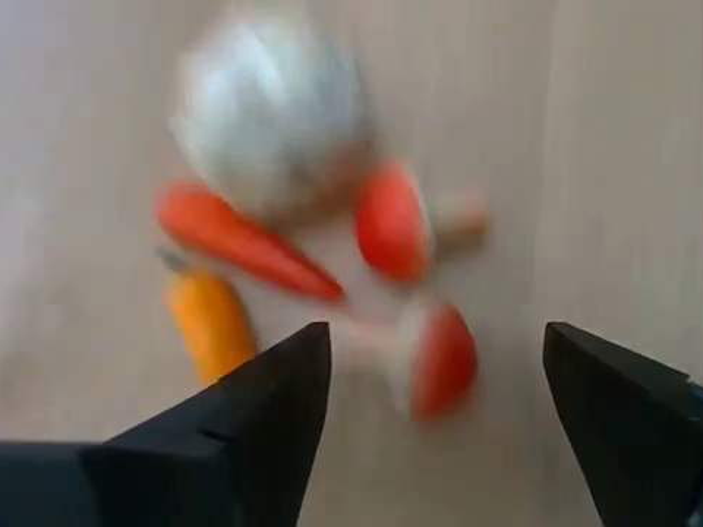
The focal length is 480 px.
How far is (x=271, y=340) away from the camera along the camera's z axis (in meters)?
0.125

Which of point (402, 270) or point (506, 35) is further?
point (506, 35)

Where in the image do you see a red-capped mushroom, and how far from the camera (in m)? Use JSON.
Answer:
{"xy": [432, 359], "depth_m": 0.112}

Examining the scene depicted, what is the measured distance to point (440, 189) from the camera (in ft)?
0.423

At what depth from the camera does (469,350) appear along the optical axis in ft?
0.374

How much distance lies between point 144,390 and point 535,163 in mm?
120

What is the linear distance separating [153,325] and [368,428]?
2.47 inches

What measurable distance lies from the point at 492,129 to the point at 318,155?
53 millimetres

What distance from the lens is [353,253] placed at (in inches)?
5.03

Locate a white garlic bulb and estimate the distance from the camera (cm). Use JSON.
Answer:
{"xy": [271, 114], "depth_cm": 10.3}

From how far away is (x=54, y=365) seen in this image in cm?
13.1

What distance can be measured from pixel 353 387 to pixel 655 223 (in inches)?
3.56

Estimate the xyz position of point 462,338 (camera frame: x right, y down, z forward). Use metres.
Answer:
(0.027, 0.018, 0.113)

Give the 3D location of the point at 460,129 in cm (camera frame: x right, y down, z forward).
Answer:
(3.1, -3.8, 13.2)

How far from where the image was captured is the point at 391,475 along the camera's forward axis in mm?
113

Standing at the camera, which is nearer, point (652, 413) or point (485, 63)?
point (652, 413)

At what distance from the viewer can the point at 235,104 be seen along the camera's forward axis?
10.2 centimetres

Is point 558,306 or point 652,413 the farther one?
point 558,306

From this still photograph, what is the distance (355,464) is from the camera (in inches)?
4.52
